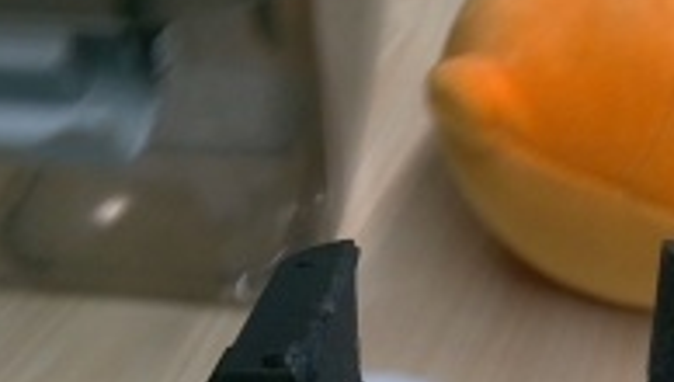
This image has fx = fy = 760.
lens-to-surface at (130, 314) distance:
24.9 cm.
the surface at (161, 324) z-depth:
24.5 cm.
the surface at (130, 314) to the surface at (338, 220) dist:
7.3 cm.
